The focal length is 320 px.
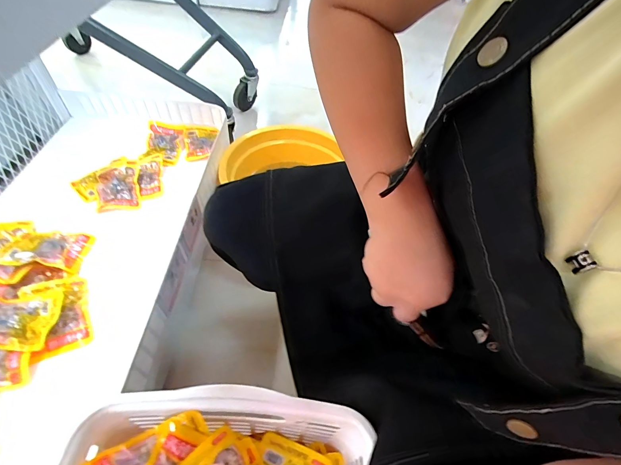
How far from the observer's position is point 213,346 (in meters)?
0.586

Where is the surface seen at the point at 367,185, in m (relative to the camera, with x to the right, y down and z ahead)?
(0.046, -0.038, 0.253)

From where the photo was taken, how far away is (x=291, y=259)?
408mm

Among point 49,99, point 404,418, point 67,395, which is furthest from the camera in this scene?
point 49,99

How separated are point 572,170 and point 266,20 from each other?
161.4cm

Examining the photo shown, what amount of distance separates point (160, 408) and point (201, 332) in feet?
0.865

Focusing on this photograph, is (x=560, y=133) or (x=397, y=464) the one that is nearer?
(x=560, y=133)

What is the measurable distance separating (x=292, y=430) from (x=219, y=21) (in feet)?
5.505

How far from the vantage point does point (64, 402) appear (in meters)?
0.422

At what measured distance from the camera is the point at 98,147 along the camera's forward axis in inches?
31.21

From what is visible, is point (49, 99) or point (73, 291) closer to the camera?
point (73, 291)

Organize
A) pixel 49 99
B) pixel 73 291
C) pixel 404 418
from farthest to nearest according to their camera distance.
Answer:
pixel 49 99 > pixel 73 291 > pixel 404 418

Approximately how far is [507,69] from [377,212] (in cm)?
12.7

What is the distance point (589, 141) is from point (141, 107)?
2.818 feet

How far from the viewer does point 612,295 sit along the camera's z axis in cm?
12.8

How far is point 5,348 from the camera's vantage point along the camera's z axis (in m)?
0.433

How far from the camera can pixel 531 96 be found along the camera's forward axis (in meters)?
0.146

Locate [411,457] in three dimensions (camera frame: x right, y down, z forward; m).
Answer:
(0.082, 0.182, 0.254)

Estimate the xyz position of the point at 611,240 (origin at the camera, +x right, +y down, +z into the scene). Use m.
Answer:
(0.125, 0.003, 0.129)

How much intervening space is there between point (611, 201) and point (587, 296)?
1.64 inches

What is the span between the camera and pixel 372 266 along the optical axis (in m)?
0.283

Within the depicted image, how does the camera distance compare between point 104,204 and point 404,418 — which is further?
point 104,204

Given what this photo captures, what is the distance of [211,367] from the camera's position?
56.6 centimetres
